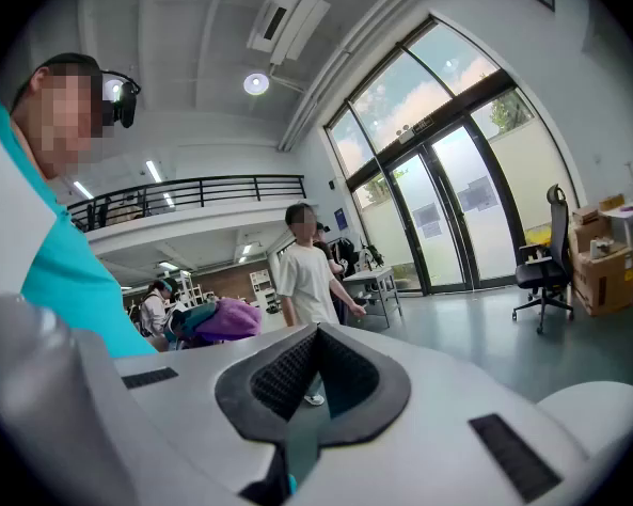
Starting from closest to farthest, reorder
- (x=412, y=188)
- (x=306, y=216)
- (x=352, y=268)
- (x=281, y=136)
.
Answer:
(x=306, y=216)
(x=412, y=188)
(x=352, y=268)
(x=281, y=136)

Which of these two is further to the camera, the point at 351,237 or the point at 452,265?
the point at 351,237

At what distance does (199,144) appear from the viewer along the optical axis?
9.720 feet

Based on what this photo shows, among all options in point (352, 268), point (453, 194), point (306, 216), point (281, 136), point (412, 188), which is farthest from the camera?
point (281, 136)

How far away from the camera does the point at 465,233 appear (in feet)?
5.786

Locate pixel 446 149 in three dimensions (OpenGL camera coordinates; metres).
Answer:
(1.858, 1.452, -1.665)

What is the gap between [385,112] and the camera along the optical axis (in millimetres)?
2175

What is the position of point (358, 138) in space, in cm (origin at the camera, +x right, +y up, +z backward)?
(86.0, 238.2, -285.6)

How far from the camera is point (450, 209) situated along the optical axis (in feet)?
6.121

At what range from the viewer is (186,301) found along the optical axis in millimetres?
2403

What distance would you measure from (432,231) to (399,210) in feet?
2.105

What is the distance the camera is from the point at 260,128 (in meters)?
3.737

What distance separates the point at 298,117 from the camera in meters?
3.140

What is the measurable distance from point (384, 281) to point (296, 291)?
1.518m

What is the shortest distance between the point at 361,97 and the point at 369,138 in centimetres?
101.0

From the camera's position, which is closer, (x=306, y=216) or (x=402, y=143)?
(x=306, y=216)

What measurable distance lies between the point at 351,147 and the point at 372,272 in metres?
2.671

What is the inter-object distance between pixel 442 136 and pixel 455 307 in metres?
2.414

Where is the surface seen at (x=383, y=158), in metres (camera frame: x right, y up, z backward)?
(1.184, 1.659, -2.462)

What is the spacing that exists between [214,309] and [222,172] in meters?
4.017

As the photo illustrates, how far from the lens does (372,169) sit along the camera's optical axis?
8.953ft

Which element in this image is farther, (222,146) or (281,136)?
(281,136)

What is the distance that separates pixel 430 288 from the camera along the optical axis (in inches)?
93.12
